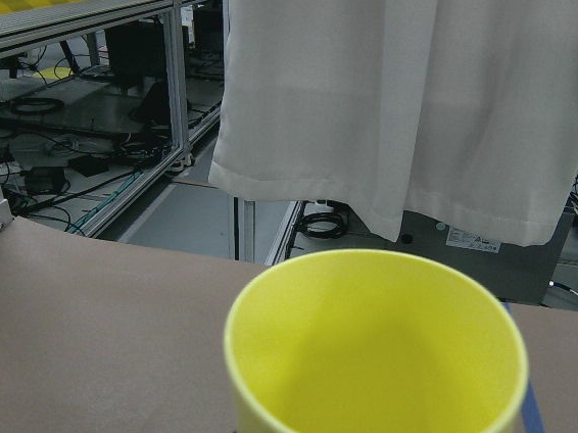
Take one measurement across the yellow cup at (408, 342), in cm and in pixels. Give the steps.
True span ≈ 7.1 cm
Edges: (225, 342), (522, 342)
Span in the image = 522 − 225 = 297 px
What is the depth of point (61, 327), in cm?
29.6
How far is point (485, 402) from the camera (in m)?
0.122
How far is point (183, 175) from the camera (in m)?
2.249
